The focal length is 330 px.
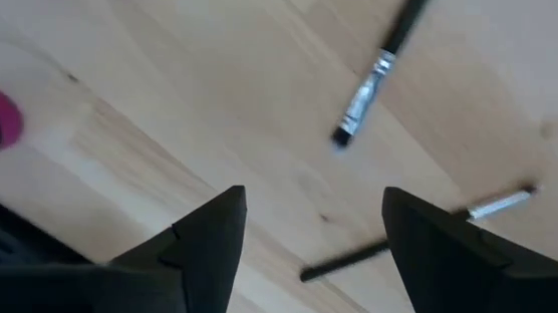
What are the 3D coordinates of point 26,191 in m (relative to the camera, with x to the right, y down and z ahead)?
(-0.140, 0.019, 0.184)

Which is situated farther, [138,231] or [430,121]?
[138,231]

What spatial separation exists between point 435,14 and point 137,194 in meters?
0.174

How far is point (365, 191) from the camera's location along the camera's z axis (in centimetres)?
17.7

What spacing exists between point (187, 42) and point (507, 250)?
14.0 cm

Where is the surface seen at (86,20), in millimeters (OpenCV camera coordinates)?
(-86, -61, 145)

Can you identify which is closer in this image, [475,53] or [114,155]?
[475,53]

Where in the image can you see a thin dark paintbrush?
[370, 250]

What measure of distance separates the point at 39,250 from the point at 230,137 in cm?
13.5

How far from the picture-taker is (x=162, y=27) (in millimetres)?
145

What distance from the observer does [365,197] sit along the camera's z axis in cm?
17.8

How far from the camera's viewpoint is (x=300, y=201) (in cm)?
18.0

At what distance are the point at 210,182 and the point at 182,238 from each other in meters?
0.108

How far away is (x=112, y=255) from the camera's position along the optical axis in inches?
7.88

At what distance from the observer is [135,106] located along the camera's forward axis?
161 mm

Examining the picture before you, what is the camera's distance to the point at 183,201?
18.3 centimetres

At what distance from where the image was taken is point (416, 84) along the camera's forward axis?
152 mm
